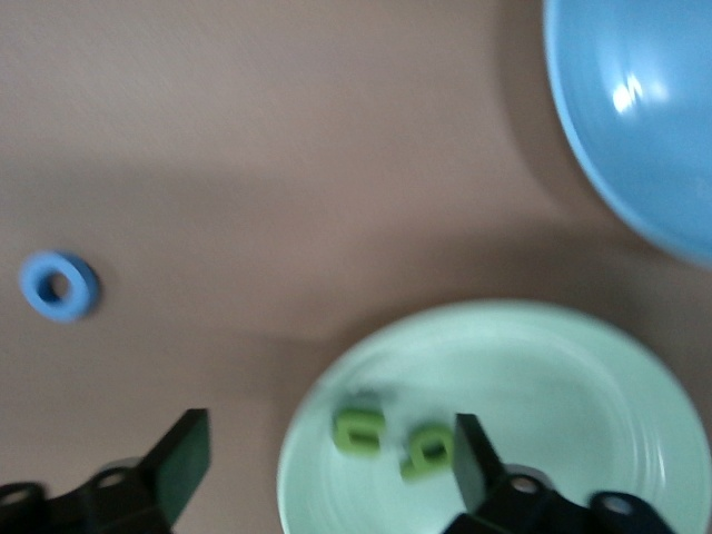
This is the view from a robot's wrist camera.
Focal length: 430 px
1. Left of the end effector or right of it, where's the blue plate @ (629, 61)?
right
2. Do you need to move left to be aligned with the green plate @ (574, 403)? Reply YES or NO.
NO
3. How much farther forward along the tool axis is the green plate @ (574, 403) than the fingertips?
3.5 centimeters
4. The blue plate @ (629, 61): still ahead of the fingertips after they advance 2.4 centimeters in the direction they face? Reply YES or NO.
NO
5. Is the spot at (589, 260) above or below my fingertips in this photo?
above
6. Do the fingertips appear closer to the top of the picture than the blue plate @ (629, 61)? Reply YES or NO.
NO
